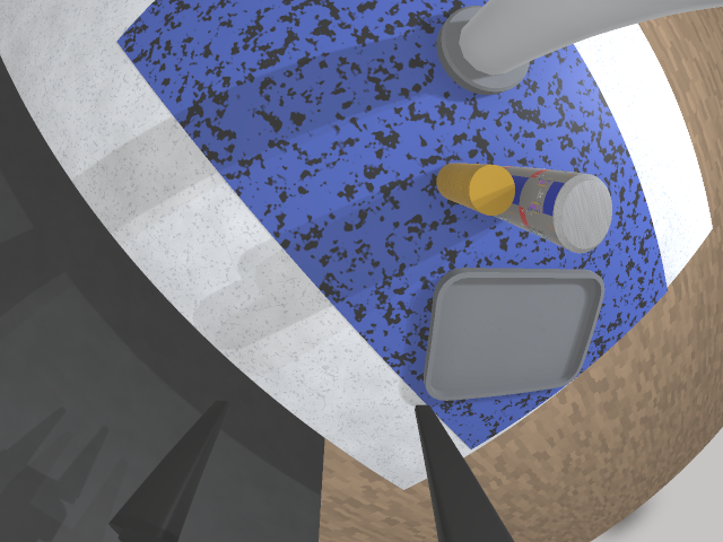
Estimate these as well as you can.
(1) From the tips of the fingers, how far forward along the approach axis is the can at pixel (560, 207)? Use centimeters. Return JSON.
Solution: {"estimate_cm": 5.7}
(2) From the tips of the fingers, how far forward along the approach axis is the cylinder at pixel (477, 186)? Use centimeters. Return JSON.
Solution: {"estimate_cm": 9.9}
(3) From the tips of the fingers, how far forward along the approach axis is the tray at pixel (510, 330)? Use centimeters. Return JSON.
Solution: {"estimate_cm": 18.7}
